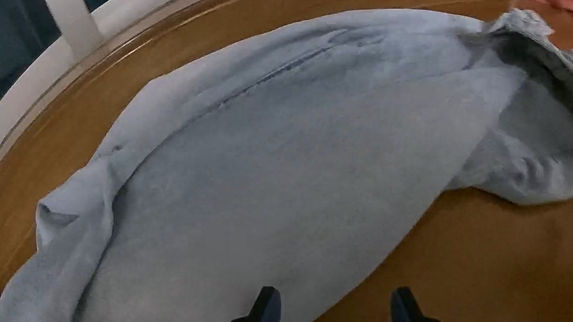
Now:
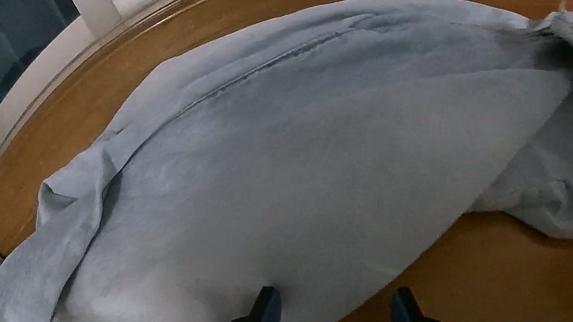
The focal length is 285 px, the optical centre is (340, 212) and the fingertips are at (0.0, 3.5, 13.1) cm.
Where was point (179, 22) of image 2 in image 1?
[164, 42]
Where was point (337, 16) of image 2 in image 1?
[314, 32]
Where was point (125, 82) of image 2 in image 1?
[111, 104]
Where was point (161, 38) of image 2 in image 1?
[147, 58]
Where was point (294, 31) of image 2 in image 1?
[277, 47]
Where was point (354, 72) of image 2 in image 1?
[340, 81]
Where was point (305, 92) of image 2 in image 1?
[298, 101]
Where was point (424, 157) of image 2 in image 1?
[404, 149]
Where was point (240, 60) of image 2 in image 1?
[239, 75]
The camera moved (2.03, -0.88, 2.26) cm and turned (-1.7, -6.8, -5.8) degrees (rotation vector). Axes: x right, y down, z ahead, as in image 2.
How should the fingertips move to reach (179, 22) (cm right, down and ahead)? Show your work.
Match in image 1: (164, 42)
Lens distortion: too large to triangulate
Estimated depth ≈ 18.0 cm
Right of the camera ≈ -14.3 cm
Down from the camera ≈ -16.8 cm
Offset = (right, down, depth) - fingertips = (-14.3, -16.8, 18.0) - (0.0, 3.5, 13.1) = (-14.3, -20.3, 4.9) cm
Between the fingers? no
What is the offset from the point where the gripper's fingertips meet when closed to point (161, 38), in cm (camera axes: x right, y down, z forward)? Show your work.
Match in image 1: (147, 58)
Lens distortion: too large to triangulate
Estimated depth ≈ 18.1 cm
Right of the camera ≈ -16.0 cm
Down from the camera ≈ -15.6 cm
Offset = (right, down, depth) - fingertips = (-16.0, -15.6, 18.1) - (0.0, 3.5, 13.1) = (-16.0, -19.1, 5.0) cm
Between the fingers? no
